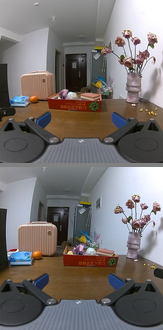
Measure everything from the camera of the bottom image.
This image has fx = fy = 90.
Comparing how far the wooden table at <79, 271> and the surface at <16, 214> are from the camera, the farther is the surface at <16, 214>.
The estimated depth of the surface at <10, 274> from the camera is 0.34 m.
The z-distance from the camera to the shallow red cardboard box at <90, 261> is 0.53 m.
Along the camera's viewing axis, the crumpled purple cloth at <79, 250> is 0.56 m out.
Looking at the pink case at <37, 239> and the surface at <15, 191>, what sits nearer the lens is the pink case at <37, 239>.
